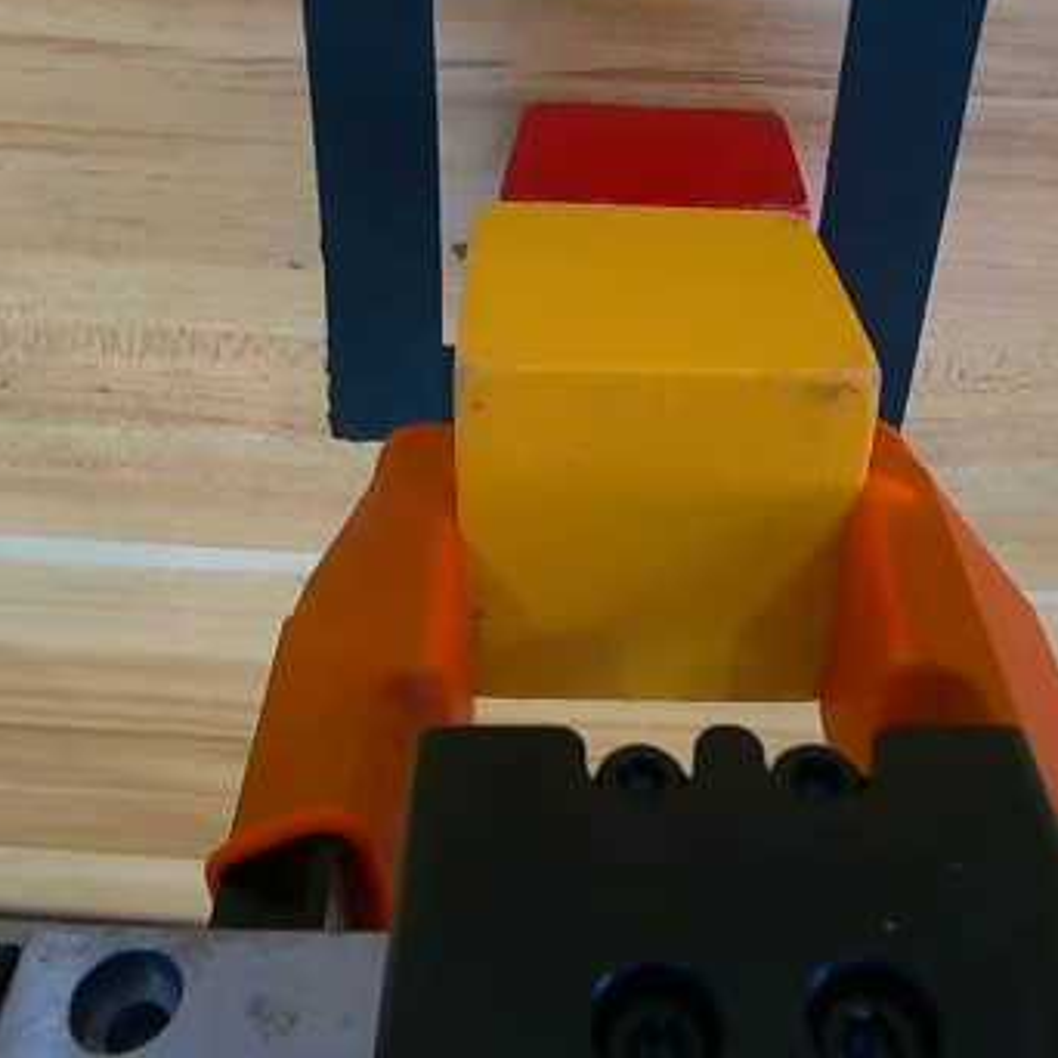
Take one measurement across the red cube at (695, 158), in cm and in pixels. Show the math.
Actual span ≈ 4.1 cm
Endpoints: (510, 149), (798, 163)
Apparent span = √((798 - 510)² + (163 - 149)²) = 288 px
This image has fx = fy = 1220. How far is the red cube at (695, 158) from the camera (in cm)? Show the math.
Depth = focal length · actual span / apparent span = 1220 · 4.1 / 288 = 17.4 cm
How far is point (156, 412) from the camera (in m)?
0.220
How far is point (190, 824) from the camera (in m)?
0.275
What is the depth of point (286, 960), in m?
0.077
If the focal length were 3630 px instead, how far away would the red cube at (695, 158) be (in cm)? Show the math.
Depth = focal length · actual span / apparent span = 3630 · 4.1 / 288 = 51.7 cm
